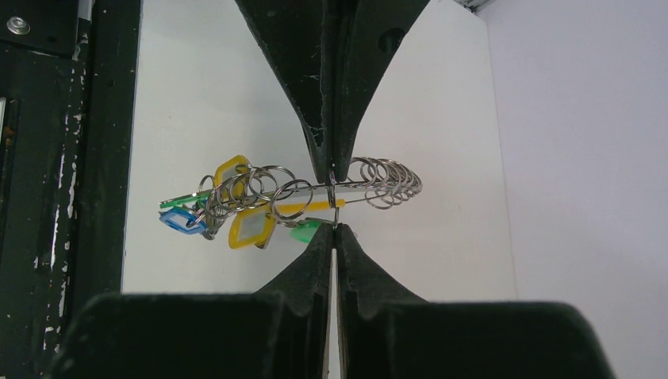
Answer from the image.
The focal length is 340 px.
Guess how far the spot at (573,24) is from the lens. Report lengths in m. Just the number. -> 0.649
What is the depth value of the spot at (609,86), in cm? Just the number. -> 59.5
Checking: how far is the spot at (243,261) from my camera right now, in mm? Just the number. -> 371
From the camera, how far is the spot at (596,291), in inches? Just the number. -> 23.2
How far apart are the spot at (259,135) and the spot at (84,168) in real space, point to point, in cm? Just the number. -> 17.4
